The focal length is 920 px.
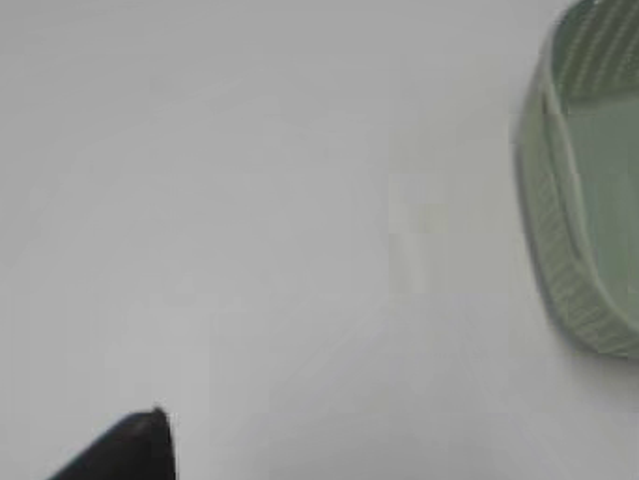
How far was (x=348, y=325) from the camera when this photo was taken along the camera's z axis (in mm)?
397

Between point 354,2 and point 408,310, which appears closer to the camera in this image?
point 408,310

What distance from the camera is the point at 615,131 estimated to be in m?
0.438

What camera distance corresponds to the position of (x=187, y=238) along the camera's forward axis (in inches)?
15.98

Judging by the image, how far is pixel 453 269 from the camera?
0.408 meters

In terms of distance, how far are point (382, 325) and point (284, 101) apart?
4.55 inches

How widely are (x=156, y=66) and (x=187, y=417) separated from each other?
0.162m

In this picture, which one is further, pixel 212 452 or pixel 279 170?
pixel 279 170

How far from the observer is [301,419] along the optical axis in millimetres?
383

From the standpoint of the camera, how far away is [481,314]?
40.2 cm

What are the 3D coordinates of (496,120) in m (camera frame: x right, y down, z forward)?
(0.085, -0.057, 0.435)

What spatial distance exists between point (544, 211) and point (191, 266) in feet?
0.505

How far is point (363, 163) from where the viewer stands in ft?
1.387

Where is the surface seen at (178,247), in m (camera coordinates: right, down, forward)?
(-0.061, 0.003, 0.404)

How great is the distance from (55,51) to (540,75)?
0.219 m

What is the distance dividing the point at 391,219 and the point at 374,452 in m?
0.104

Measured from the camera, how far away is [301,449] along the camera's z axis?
0.379 metres

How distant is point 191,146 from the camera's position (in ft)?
1.378

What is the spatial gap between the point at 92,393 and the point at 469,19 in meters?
0.248

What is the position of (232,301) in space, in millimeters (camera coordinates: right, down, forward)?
(-37, 26, 398)

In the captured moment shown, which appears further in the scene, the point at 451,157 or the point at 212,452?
the point at 451,157
